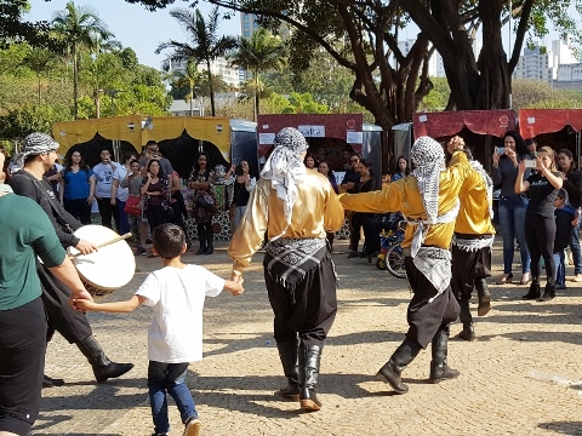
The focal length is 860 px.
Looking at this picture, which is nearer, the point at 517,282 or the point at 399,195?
the point at 399,195

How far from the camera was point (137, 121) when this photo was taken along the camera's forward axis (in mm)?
18536

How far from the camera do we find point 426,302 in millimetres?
6136

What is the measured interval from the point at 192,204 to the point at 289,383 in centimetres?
991

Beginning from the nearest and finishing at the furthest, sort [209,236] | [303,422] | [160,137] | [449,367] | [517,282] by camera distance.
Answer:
1. [303,422]
2. [449,367]
3. [517,282]
4. [209,236]
5. [160,137]

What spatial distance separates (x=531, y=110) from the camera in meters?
17.0

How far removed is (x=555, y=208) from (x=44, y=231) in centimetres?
729

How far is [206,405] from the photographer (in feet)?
19.5

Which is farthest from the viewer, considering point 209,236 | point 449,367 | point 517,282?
point 209,236

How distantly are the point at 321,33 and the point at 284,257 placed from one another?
23.1 m

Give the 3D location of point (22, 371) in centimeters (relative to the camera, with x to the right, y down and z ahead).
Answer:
(-119, 68, 381)

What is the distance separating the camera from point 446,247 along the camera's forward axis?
6.24 metres

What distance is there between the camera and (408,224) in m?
6.32

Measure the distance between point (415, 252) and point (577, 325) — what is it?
2917 mm

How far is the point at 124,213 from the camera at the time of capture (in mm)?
15977

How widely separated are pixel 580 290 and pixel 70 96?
5065cm

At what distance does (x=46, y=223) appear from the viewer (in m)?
3.90

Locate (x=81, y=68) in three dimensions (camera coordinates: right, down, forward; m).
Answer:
(-15.60, -11.17, 64.04)

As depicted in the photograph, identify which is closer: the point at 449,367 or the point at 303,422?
the point at 303,422

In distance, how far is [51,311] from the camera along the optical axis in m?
6.11

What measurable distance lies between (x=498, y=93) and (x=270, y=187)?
14.8 meters

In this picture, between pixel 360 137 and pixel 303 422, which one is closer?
pixel 303 422

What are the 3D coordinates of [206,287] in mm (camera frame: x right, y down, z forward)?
(-503, 416, 5132)
